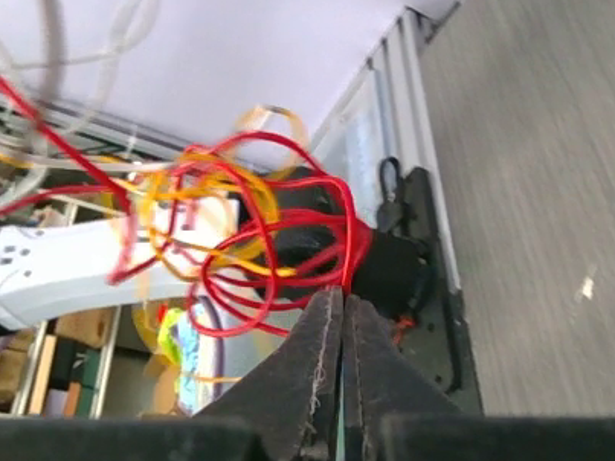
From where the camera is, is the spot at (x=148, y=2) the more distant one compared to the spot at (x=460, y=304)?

yes

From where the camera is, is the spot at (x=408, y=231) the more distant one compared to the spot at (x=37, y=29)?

no

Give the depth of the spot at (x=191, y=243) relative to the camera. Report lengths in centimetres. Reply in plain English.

Looks like 44 centimeters.

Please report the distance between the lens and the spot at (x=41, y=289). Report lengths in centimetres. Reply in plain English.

Depth: 46 centimeters.

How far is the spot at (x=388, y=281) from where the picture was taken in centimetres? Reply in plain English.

The spot at (x=388, y=281) sits about 46 centimeters away.

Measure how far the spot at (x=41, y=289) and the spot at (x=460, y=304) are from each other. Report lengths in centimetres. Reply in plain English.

The distance is about 29 centimeters.

